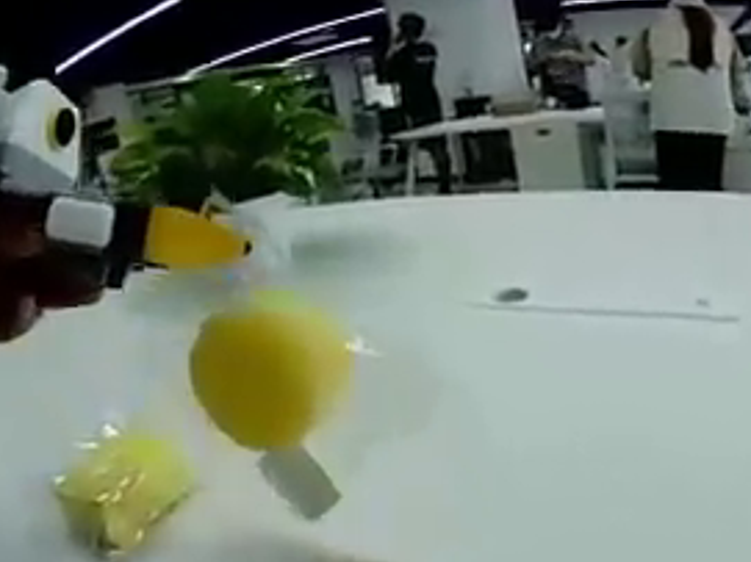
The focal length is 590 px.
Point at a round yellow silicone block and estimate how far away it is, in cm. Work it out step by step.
Position in the image: (267, 358)
Endpoints: (217, 315), (321, 419)
Span in pixels = sqrt((321 - 217)**2 + (419 - 315)**2) = 147 px
True span ~ 7.1 cm
Depth = focal length * true span / span in pixels = 590 * 7.1 / 147 = 28.5 cm
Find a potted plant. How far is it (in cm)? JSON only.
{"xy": [242, 137], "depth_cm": 79.6}
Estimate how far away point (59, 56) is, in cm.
471.6
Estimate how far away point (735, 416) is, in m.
0.386
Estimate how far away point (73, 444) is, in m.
0.514
